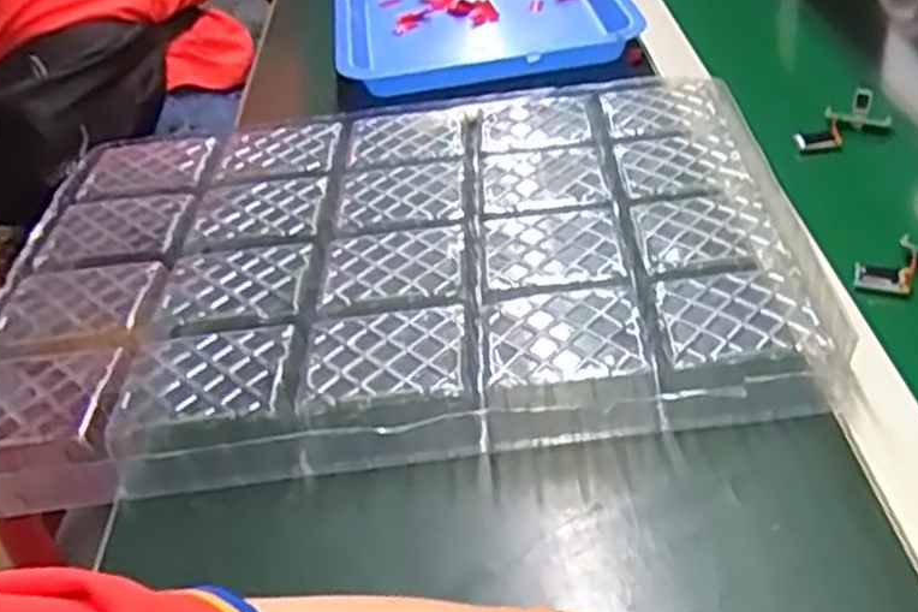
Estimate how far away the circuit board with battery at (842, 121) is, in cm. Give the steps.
Opposite edges: (796, 147), (873, 95)
Physical span ≈ 6.8 cm
Span in the image = √((873 − 796)² + (147 − 95)²) = 93 px
Focal length ≈ 900 px
Depth = focal length × physical span ÷ span in the image = 900 × 6.8 ÷ 93 = 65.8 cm
